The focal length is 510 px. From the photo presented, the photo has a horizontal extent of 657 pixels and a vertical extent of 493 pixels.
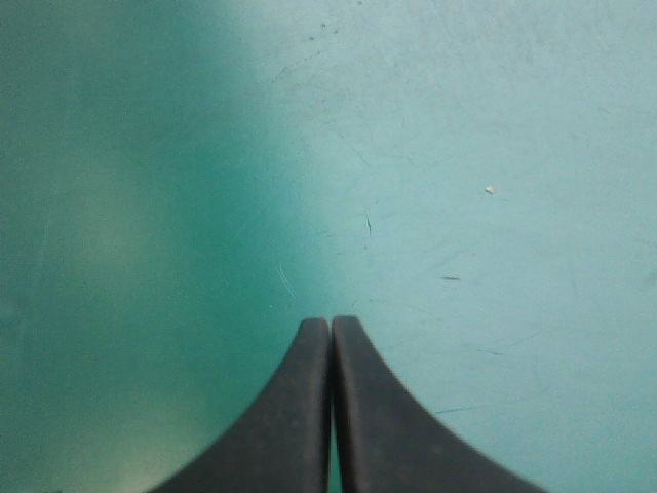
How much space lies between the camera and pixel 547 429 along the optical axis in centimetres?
22.8

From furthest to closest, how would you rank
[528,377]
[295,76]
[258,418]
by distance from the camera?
[295,76]
[528,377]
[258,418]

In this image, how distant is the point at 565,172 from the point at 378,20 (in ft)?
0.495

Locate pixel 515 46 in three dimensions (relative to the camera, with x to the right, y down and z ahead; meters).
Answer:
(0.116, -0.106, 0.312)

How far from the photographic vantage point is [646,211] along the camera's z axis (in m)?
0.263

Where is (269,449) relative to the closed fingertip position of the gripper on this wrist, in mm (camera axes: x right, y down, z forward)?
(-9, -1, -52)

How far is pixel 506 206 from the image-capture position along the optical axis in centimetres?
27.2

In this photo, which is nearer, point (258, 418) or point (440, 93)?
point (258, 418)

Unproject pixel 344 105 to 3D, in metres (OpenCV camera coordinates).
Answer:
(0.012, -0.070, 0.308)

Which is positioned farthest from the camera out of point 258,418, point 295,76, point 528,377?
point 295,76

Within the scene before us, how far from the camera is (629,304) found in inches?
9.69

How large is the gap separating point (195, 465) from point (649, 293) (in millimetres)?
251

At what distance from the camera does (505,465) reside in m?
0.225

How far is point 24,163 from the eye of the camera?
0.314m

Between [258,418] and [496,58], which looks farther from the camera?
[496,58]

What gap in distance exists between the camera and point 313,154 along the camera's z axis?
29.7 centimetres

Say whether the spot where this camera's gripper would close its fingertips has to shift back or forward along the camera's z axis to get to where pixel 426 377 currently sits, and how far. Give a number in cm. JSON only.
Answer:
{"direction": "forward", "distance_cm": 12.2}

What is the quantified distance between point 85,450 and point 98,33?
264mm

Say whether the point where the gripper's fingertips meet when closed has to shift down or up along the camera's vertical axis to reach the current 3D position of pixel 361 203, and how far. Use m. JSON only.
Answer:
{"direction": "up", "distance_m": 0.041}

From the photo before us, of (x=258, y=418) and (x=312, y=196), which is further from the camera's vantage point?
(x=312, y=196)

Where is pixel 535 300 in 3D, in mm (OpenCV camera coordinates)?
(103, 39, 251)

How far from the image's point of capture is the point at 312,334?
0.105 m

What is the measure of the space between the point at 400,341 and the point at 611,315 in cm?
10.0

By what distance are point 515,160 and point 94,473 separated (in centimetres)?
26.4

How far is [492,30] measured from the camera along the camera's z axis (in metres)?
0.318

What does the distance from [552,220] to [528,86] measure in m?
0.085

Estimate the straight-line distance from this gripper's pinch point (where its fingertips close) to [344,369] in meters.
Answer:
0.029
